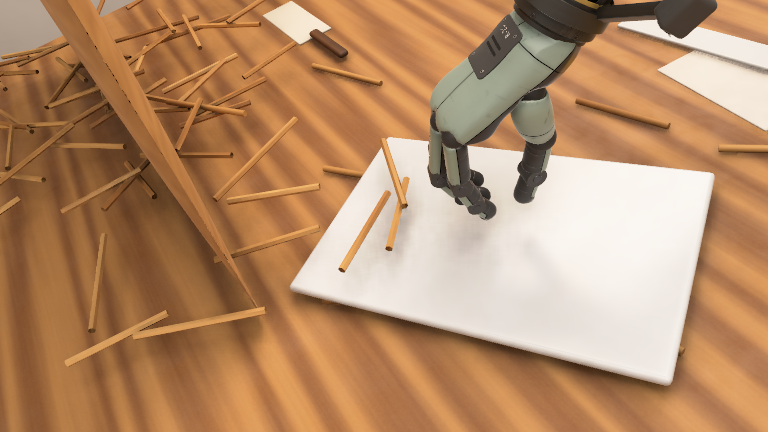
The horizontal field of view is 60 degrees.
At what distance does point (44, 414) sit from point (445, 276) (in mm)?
346

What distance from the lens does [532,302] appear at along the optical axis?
48.4cm

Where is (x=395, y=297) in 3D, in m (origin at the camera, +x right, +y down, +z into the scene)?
(0.009, 0.064, 0.518)

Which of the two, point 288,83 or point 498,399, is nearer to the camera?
point 498,399

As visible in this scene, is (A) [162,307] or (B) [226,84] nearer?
(A) [162,307]

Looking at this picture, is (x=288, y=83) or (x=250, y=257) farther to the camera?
(x=288, y=83)

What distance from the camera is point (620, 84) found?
658 mm

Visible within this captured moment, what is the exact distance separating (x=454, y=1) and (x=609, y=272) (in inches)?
19.59

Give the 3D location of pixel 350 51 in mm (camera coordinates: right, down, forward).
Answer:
(-42, -207, 835)

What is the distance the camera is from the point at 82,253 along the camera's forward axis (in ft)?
2.225

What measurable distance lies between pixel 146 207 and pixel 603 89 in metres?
0.489

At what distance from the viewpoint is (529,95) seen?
0.436 m

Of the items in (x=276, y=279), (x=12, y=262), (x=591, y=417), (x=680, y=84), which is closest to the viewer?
(x=591, y=417)

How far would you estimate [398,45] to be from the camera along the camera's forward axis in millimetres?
816

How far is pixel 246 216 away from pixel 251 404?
215 millimetres

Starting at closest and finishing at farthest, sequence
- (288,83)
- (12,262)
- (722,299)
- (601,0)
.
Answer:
(601,0) < (722,299) < (12,262) < (288,83)

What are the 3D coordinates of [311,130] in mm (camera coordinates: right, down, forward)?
(-80, -95, 733)

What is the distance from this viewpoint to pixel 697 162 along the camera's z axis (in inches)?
22.07

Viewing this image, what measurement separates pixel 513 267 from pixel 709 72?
11.94 inches

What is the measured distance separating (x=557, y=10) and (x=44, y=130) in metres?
0.739

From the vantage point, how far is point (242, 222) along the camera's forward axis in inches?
25.62

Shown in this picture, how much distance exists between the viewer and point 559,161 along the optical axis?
581 mm

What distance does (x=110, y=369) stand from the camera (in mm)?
558
